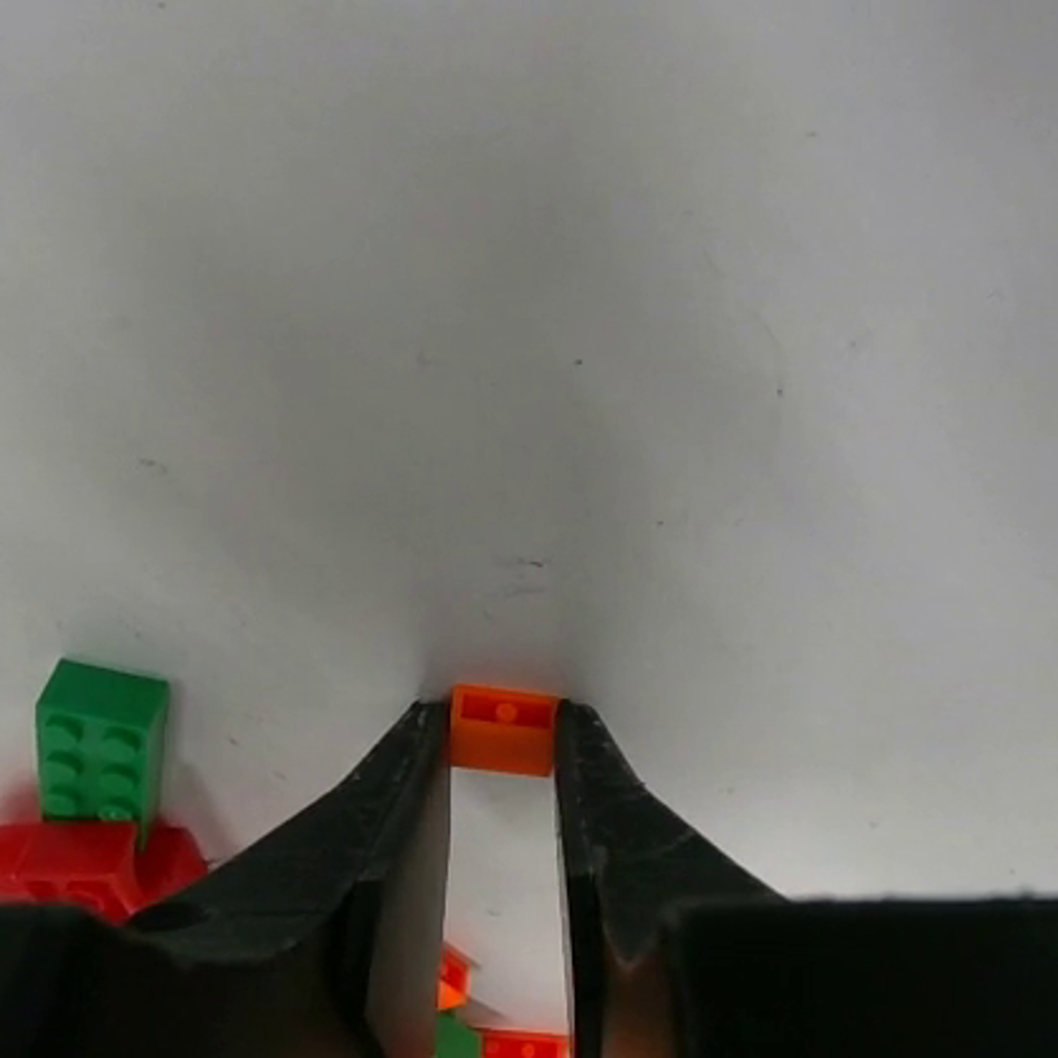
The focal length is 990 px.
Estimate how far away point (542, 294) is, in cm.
10.5
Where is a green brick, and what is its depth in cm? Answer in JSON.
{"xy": [102, 717], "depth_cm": 13.9}
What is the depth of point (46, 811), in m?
0.152
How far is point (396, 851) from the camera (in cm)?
8.9
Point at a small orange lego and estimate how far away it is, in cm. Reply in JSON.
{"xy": [499, 727], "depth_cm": 14.3}
